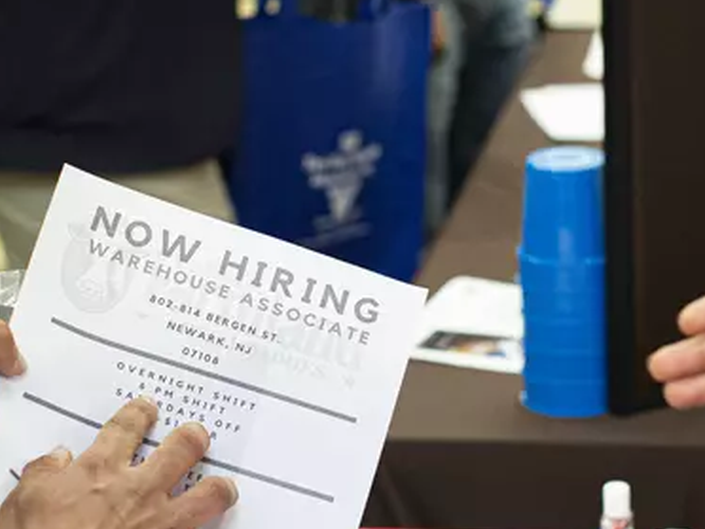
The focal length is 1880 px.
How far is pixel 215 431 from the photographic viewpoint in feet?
3.45

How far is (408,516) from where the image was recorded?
1840 millimetres

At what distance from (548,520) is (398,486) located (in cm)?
15

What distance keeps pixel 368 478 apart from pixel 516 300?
3.74 ft

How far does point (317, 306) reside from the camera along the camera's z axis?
3.46ft

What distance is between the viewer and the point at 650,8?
5.85ft

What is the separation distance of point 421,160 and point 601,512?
45.6 inches

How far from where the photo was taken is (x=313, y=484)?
1.04m

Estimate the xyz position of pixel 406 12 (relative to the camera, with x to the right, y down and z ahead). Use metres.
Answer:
(0.08, -0.37, 2.75)

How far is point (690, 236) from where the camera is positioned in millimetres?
1843

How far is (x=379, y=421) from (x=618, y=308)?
0.84 m

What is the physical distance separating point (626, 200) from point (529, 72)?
4.88ft

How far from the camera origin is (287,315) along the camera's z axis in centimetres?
105

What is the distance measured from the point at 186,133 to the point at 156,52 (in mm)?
111

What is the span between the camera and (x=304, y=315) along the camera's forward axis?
1055 millimetres

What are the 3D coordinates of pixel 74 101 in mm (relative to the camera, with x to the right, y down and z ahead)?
(-330, -194, 2282)

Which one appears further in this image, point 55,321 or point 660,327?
point 660,327

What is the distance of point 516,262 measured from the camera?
232 cm

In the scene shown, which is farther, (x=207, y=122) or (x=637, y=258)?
(x=207, y=122)

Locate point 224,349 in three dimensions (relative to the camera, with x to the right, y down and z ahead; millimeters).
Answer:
(-71, 48, 1058)

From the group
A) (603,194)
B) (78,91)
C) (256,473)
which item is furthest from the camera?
(78,91)

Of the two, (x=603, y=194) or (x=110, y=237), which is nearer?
(x=110, y=237)

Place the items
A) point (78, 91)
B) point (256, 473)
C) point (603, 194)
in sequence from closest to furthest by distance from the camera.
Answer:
1. point (256, 473)
2. point (603, 194)
3. point (78, 91)
